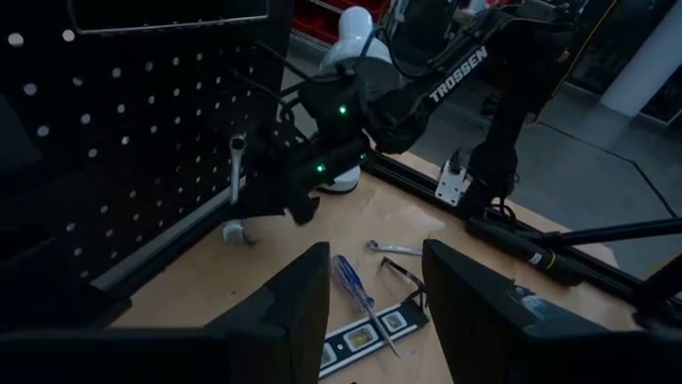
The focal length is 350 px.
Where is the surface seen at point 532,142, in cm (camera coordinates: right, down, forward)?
(204.1, -57.0, 370.0)

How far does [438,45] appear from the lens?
328.3 centimetres

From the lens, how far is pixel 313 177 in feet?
1.40

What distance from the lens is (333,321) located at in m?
0.45

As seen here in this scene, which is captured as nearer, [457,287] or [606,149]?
[457,287]

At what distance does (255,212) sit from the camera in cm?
44.6

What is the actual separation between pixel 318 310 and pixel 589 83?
663.8 cm

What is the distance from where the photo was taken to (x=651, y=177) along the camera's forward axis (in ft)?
12.87

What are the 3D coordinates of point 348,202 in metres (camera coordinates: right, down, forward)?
(0.011, 0.013, 0.665)

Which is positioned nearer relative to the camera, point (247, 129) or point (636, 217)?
point (247, 129)

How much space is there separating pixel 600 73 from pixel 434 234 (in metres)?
6.11

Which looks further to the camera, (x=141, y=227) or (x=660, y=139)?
(x=660, y=139)

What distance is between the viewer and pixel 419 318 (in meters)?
0.48

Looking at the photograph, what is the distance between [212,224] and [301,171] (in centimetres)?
18.5

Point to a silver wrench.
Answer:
(236, 170)

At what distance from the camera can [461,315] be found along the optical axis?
0.08 meters

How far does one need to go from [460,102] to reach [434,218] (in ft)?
11.04

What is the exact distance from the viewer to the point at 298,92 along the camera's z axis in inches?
16.06
